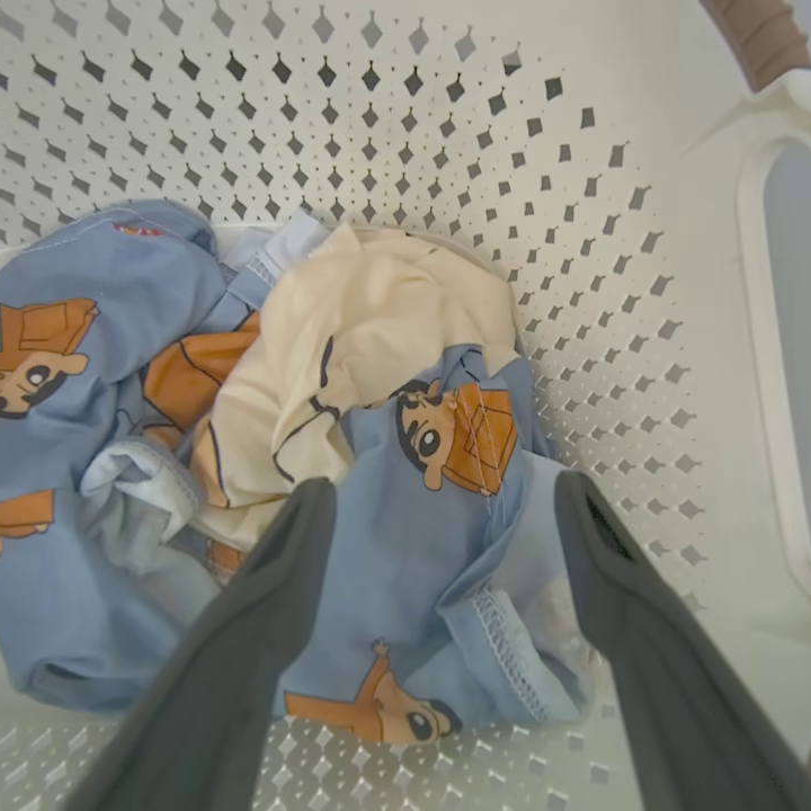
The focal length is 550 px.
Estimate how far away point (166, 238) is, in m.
0.198
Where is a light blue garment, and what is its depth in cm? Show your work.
Pixel: (445, 581)
Opposite edges: (392, 398), (439, 736)
Size in the image = √((439 - 392)² + (736 - 398)²) = 341 px
Physical size ≈ 9.9 cm
Depth = focal length × physical size / size in the image = 550 × 9.9 / 341 = 16.0 cm
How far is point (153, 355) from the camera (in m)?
0.190
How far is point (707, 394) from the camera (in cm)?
13.8
